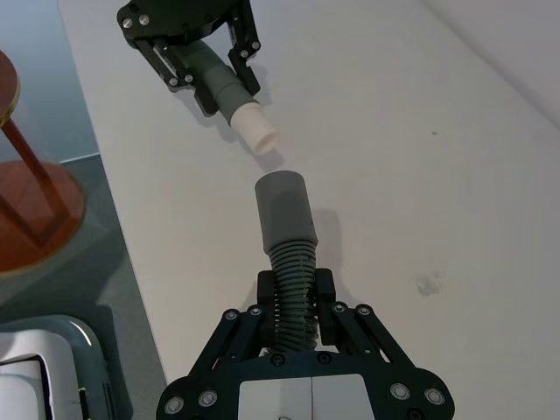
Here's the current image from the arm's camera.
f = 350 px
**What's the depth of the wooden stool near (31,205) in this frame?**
I'd say 91.4 cm.

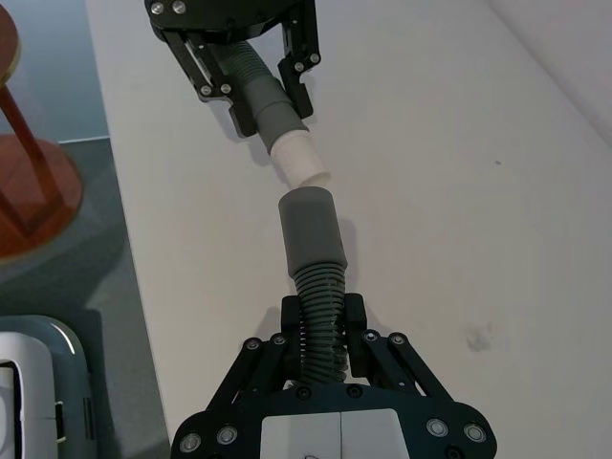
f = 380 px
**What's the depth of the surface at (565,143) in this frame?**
I'd say 35.6 cm.

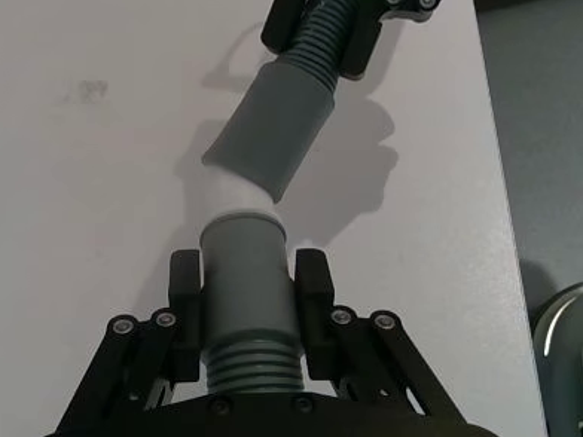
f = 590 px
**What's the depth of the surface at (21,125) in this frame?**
I'd say 28.5 cm.

